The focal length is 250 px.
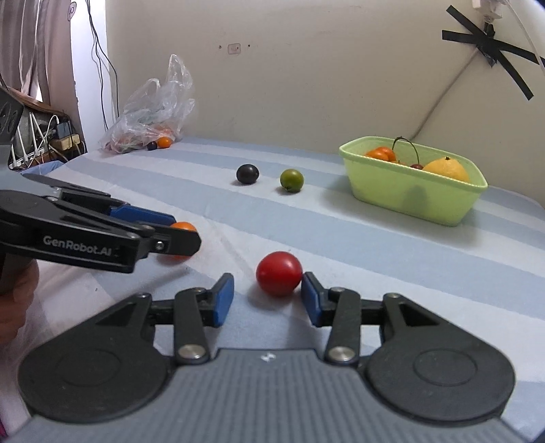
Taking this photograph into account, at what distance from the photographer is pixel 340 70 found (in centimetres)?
37.5

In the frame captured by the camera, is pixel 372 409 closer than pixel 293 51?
Yes

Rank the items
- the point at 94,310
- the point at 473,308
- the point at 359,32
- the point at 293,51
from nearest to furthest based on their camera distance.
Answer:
1. the point at 473,308
2. the point at 94,310
3. the point at 359,32
4. the point at 293,51

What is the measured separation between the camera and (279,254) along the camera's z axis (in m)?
0.142

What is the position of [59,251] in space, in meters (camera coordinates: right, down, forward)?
(-0.096, 0.015, 0.087)

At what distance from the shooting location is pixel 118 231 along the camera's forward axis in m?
0.111

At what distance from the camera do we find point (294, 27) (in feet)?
1.205

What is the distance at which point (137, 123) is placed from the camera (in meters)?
0.504

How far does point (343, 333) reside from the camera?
0.065 meters

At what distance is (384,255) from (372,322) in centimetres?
10.9

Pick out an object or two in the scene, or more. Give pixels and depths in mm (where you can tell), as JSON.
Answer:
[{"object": "small orange fruit", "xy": [164, 141], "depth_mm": 526}, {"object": "red fruit", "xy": [279, 273], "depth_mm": 134}, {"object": "clear plastic bag", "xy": [153, 109]}]

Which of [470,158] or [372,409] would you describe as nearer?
[372,409]

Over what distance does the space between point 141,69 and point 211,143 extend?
37.2 centimetres

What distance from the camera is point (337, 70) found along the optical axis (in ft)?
1.241

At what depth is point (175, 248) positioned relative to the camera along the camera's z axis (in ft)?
0.515

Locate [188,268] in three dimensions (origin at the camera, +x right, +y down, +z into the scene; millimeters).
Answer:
(-61, 37, 184)

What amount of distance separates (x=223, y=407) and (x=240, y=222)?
0.200 metres

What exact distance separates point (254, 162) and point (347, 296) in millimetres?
333
